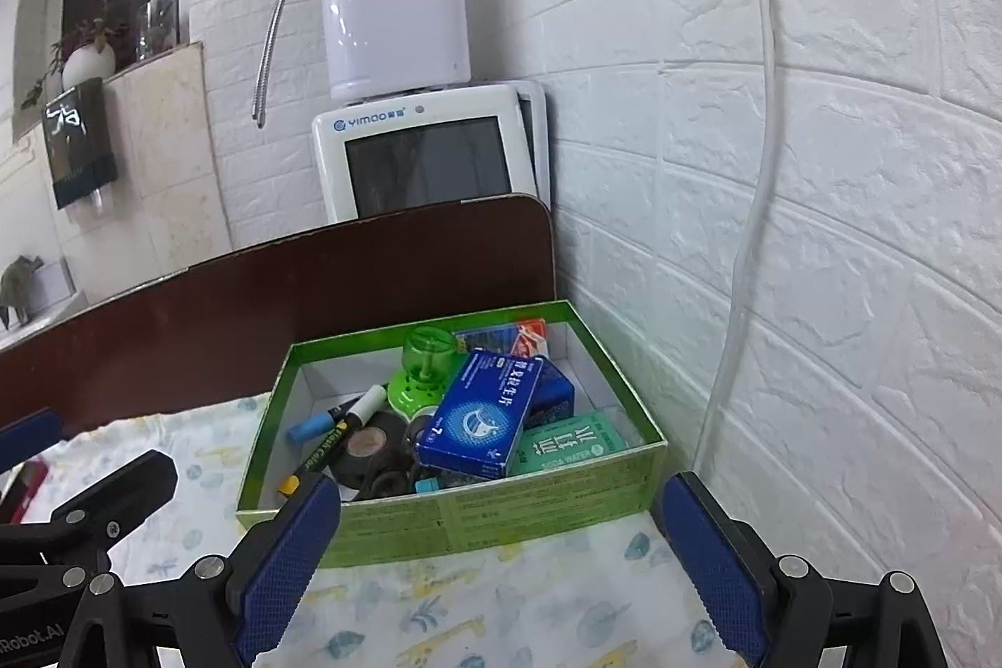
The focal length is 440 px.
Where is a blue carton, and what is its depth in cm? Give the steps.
Location: (482, 413)
Opposite edges: (442, 398), (522, 428)
Span in pixels = √((522 − 442)² + (428 − 398)²) = 85 px
Real span ≈ 5.7 cm
Depth = focal length × real span ÷ span in pixels = 440 × 5.7 ÷ 85 = 29.5 cm
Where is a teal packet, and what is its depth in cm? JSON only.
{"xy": [569, 441], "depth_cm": 27.8}
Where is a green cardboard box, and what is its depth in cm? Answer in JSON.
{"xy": [477, 523], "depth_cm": 25.6}
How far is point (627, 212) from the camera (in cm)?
34.0
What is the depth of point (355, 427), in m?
0.34
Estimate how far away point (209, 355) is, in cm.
37.1
